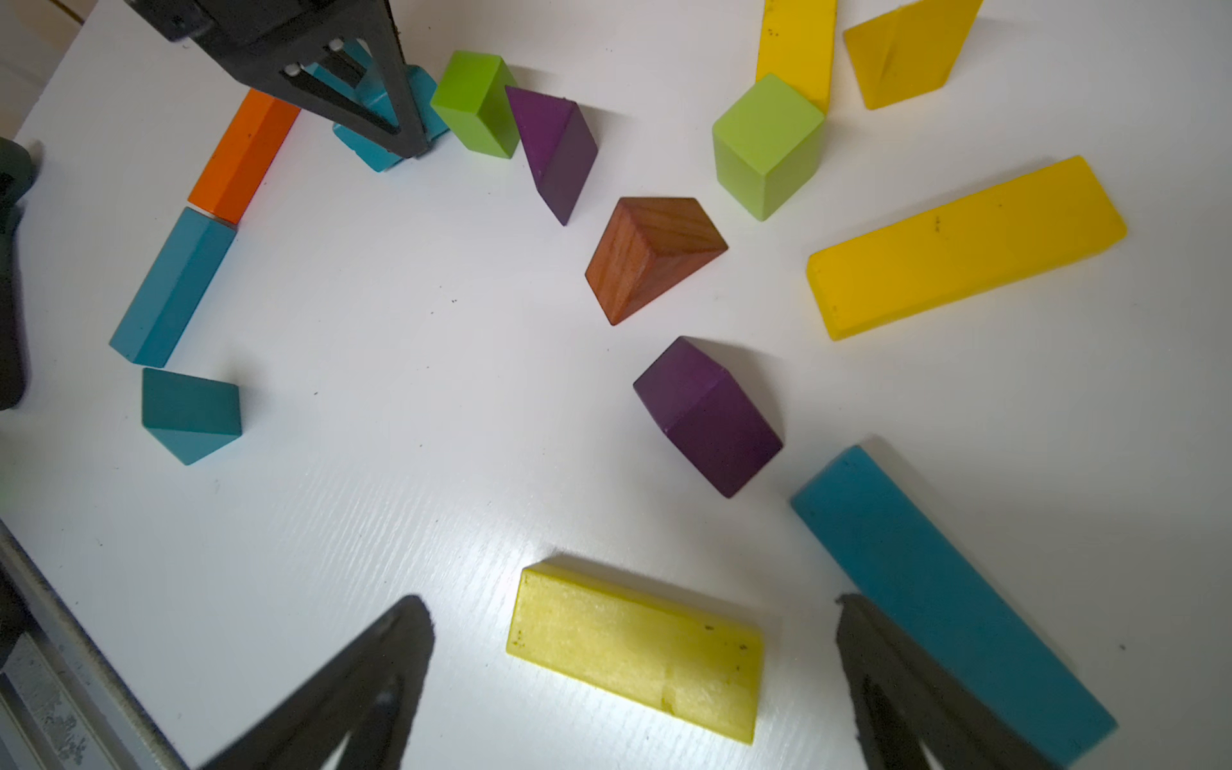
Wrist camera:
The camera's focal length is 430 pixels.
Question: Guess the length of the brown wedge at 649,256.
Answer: I'd put the brown wedge at 649,256 at 57 millimeters.

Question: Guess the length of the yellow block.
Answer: I'd put the yellow block at 88 millimeters.

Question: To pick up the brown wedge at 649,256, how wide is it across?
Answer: It measures about 38 millimeters.

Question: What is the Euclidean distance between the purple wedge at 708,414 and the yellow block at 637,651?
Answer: Roughly 80 millimeters.

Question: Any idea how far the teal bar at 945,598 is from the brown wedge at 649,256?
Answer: The distance is about 140 millimeters.

